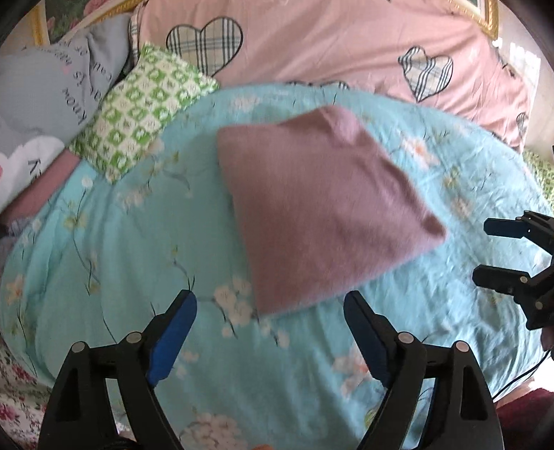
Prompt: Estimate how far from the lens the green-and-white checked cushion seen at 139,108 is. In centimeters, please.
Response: Close to 39.6 centimeters.

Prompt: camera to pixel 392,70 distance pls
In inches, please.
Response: Depth: 17.4 inches.

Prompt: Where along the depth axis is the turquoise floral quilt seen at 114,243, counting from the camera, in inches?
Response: Maybe 11.1 inches.

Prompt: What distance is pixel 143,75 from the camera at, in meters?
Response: Pixel 143,75 sits about 0.383 meters away.

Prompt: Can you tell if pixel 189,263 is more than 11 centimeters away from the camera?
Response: Yes

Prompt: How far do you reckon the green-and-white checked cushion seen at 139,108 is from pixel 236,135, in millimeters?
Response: roughly 288 millimeters

